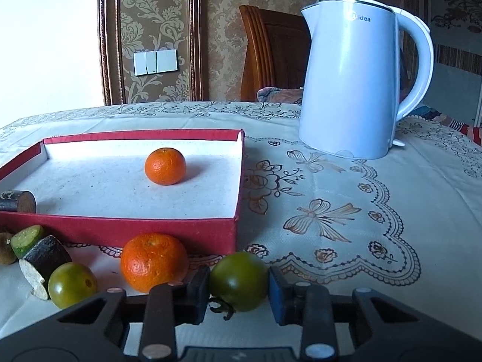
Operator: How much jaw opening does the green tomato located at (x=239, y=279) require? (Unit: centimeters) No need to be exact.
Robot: Close to 3 centimeters.
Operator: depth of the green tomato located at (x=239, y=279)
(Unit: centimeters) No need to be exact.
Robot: It's 12 centimeters away.
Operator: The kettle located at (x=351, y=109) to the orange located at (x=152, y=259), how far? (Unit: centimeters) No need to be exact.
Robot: roughly 32 centimeters
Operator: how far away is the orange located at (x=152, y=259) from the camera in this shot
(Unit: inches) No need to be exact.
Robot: The orange located at (x=152, y=259) sits about 6 inches away.
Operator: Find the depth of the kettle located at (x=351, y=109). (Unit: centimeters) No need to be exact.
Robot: Close to 34 centimeters.
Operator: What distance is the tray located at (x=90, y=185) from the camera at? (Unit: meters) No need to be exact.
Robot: Somewhere near 0.29 meters.
